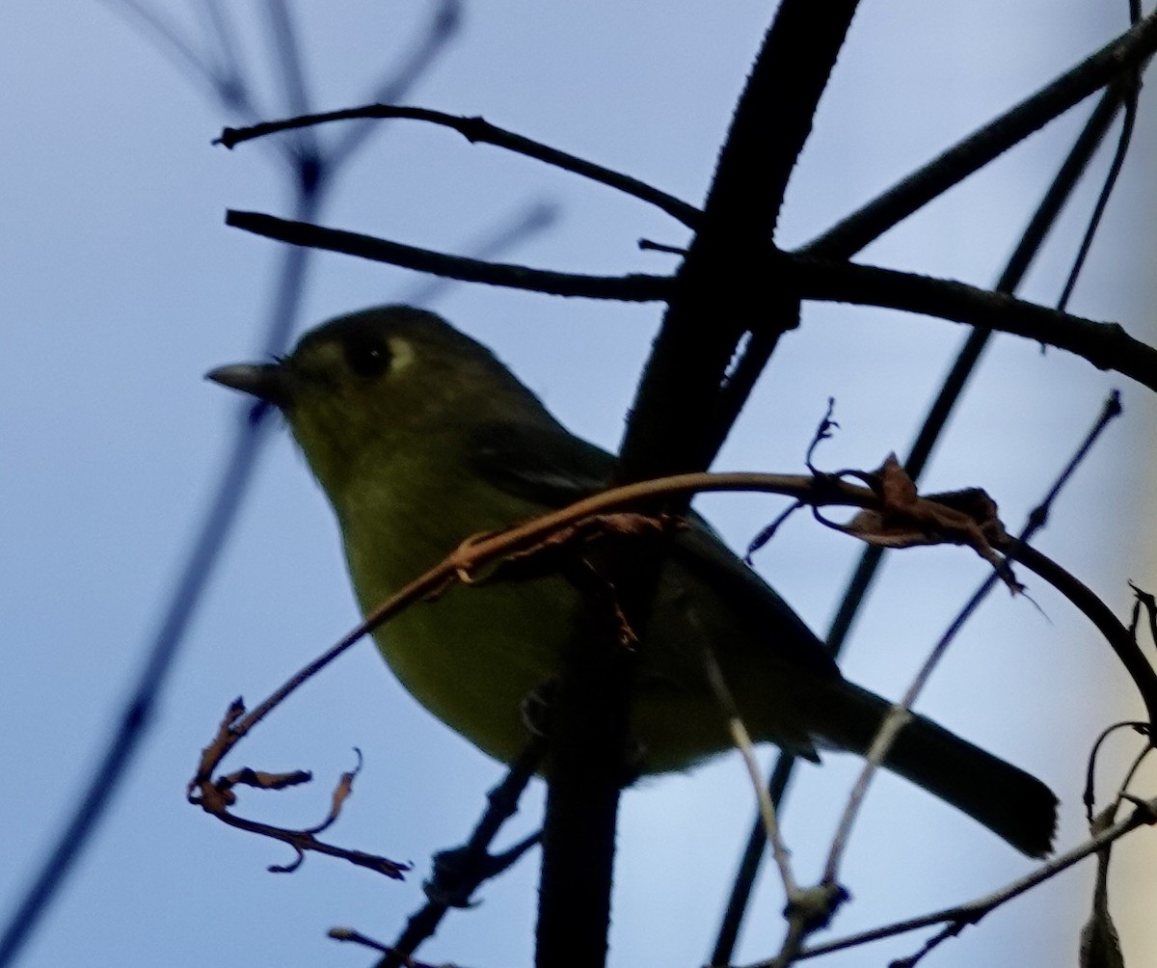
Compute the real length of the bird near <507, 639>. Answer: ~115 mm.
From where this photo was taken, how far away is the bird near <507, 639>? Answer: ~259 mm.
